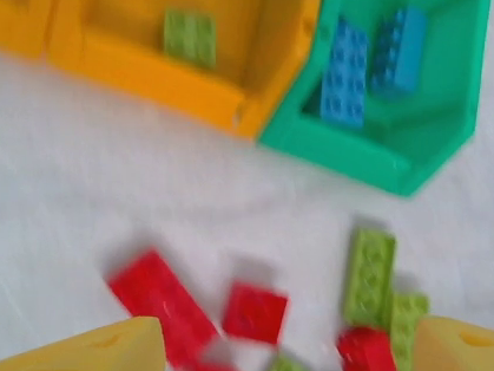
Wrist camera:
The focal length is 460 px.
What's the distance between the gripper's fingertips and the containers near (374, 158)?
=> 21.7 cm
